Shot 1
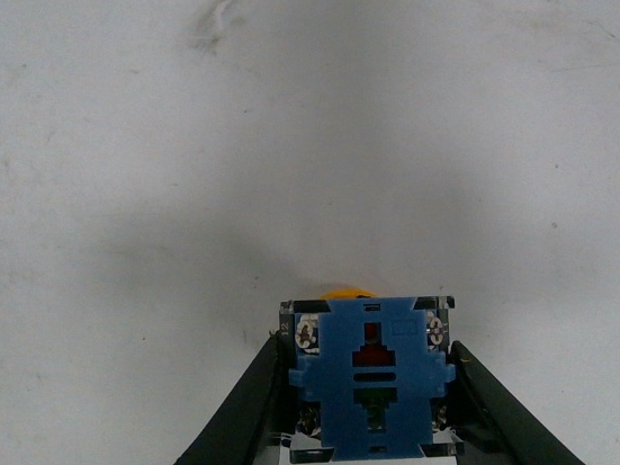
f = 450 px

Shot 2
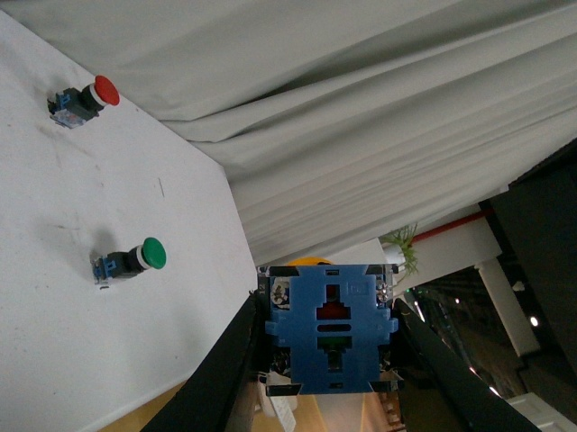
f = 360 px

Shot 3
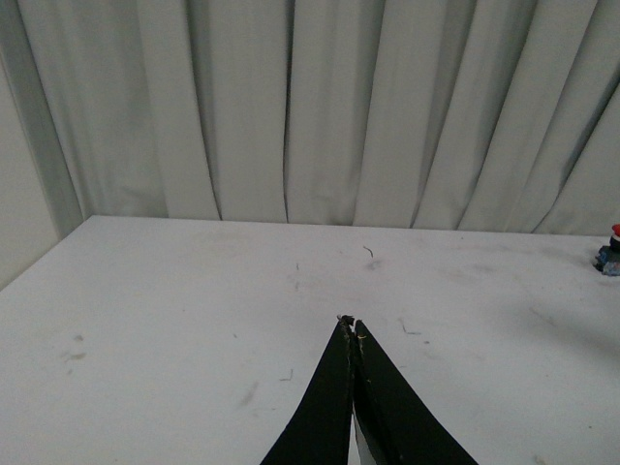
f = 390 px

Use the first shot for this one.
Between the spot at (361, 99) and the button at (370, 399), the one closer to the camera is the button at (370, 399).
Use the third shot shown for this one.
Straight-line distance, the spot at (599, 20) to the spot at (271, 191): 51 cm.
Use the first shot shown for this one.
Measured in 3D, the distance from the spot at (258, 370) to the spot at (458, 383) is 4 cm.
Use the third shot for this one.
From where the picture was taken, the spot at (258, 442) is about 35 cm away.
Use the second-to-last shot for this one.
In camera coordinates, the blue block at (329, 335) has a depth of 8 cm.
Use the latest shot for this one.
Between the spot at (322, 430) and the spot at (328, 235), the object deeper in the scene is the spot at (328, 235).
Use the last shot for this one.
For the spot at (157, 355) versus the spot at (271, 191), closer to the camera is the spot at (157, 355).
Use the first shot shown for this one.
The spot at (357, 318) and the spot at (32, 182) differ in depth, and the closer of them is the spot at (357, 318).
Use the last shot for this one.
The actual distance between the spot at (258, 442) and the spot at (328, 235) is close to 39 cm.
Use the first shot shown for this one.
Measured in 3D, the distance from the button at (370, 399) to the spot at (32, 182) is 16 cm.
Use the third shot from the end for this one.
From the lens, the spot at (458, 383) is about 8 cm away.
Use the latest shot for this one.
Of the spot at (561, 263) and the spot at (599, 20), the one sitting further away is the spot at (561, 263).
